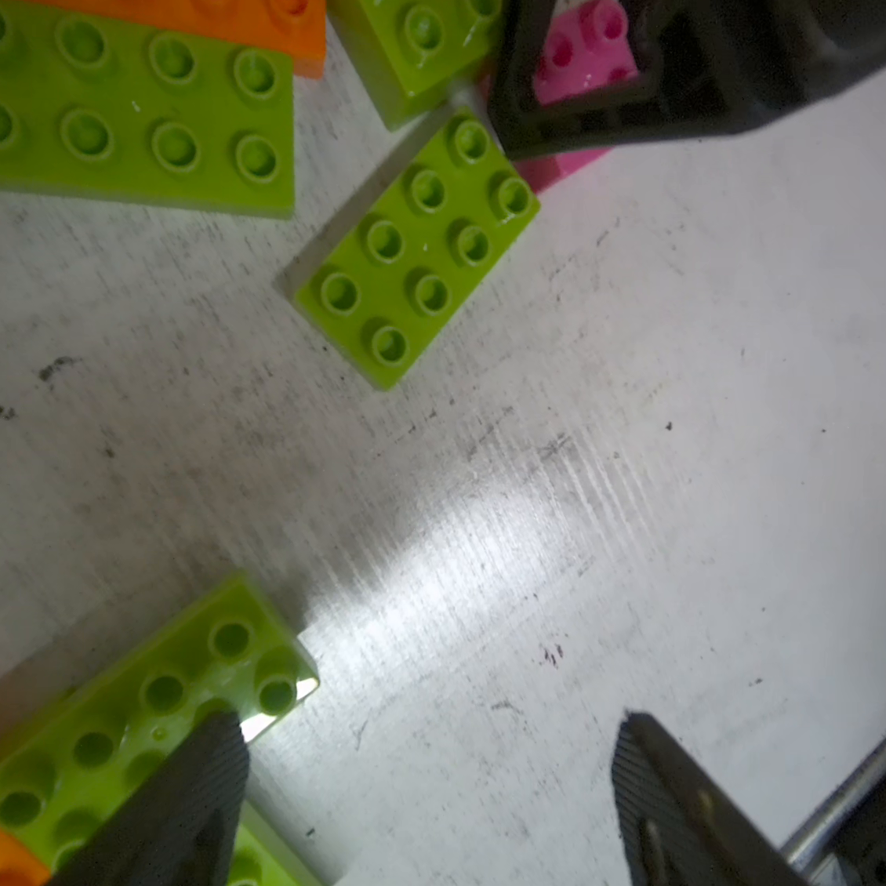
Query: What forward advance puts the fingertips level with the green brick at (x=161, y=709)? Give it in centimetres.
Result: Approx. 1.3 centimetres.
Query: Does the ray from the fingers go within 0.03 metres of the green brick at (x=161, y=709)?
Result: No.
